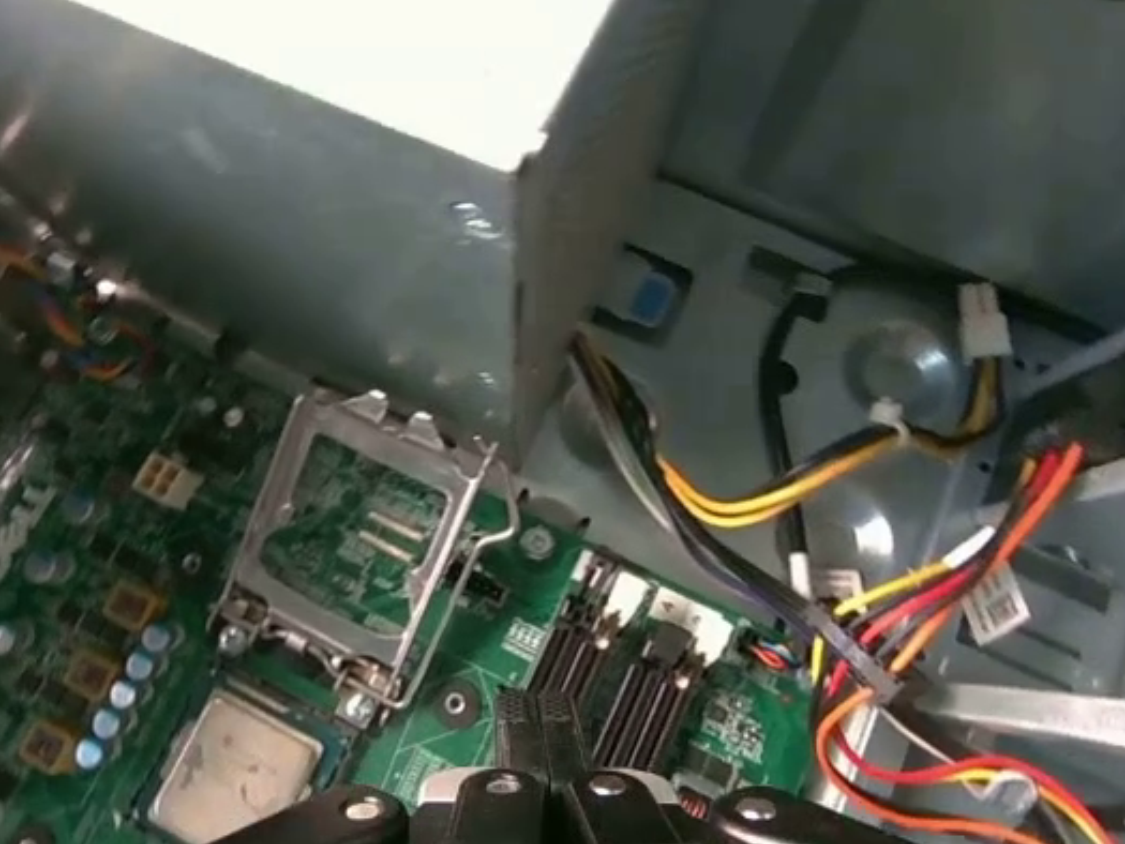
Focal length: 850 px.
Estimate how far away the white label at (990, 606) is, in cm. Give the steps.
Real span: about 1.3 cm
Edges: (967, 619), (1020, 592)
Span in pixels = sqrt((1020 - 967)^2 + (619 - 592)^2) = 59 px
Distance = focal length * real span / span in pixels = 850 * 1.3 / 59 = 18.7 cm
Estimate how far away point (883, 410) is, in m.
0.17
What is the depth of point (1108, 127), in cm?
16.1
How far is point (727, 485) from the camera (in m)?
0.23
